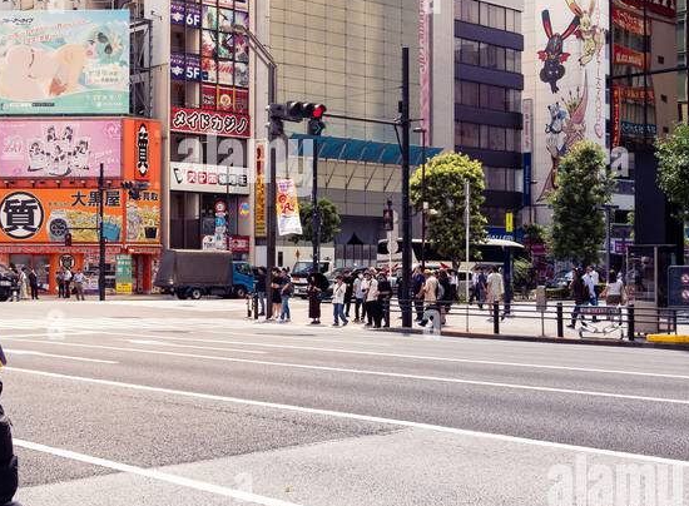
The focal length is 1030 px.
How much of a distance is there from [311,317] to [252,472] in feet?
87.5

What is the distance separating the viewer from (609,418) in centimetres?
1171

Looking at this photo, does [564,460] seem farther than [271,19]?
No

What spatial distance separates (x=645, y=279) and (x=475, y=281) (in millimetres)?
8986

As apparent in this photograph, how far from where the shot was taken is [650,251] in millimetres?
35629

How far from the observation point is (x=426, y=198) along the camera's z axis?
69.1 m

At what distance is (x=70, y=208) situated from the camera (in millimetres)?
62597

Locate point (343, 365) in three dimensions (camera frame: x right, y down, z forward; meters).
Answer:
(-0.04, 1.92, 17.90)

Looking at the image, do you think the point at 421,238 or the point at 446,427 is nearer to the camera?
the point at 446,427

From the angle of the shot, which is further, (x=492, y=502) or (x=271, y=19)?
(x=271, y=19)

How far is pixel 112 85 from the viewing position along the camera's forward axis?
6451cm

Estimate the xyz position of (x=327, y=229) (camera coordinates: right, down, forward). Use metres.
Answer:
(-1.41, -1.81, 79.66)

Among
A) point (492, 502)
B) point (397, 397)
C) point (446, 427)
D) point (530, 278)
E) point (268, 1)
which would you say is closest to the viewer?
point (492, 502)

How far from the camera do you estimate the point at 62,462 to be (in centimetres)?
887

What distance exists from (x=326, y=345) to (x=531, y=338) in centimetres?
612

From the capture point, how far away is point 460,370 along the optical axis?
670 inches

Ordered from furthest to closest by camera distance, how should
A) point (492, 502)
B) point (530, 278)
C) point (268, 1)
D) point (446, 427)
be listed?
point (268, 1) → point (530, 278) → point (446, 427) → point (492, 502)

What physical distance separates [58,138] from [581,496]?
195 ft

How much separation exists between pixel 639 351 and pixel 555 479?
598 inches

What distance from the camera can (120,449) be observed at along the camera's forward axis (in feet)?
31.3

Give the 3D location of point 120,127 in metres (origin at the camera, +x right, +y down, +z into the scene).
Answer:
(-14.18, -7.97, 64.15)

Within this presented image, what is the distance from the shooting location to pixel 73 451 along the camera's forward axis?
939 centimetres

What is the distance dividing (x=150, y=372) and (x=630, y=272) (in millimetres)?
27997
